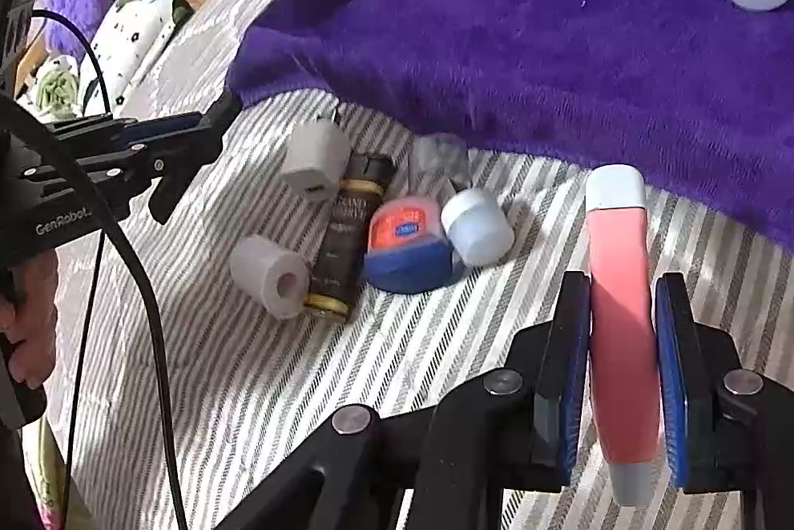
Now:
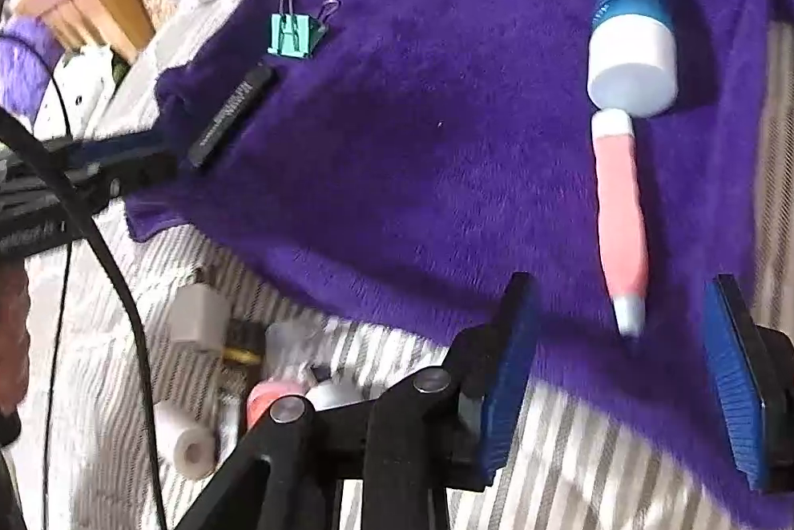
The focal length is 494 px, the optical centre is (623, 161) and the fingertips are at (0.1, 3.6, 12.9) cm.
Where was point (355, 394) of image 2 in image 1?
[496, 209]
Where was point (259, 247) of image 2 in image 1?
[397, 87]
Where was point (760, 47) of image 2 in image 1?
out of view
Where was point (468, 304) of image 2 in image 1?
[617, 128]
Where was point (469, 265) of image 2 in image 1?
[618, 101]
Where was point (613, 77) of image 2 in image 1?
out of view
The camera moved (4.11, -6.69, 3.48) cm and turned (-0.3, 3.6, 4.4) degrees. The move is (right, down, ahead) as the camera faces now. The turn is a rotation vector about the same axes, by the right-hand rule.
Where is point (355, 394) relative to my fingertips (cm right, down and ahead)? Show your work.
Same point in image 1: (496, 209)
Lens distortion: too large to triangulate
Depth ≈ 15.2 cm
Right of the camera ≈ -10.2 cm
Down from the camera ≈ 8.8 cm
Offset = (right, down, depth) − fingertips = (-10.2, 8.8, 15.2) − (0.1, 3.6, 12.9) = (-10.3, 5.2, 2.3) cm
If I closed now, would that point be between the fingertips? no
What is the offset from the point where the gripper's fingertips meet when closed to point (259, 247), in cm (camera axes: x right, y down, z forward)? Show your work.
Same point in image 1: (397, 87)
Lens distortion: too large to triangulate
Depth ≈ 15.2 cm
Right of the camera ≈ -14.2 cm
Down from the camera ≈ 3.3 cm
Offset = (right, down, depth) − fingertips = (-14.2, 3.3, 15.2) − (0.1, 3.6, 12.9) = (-14.3, -0.3, 2.3) cm
If I closed now, would that point be between the fingertips? no
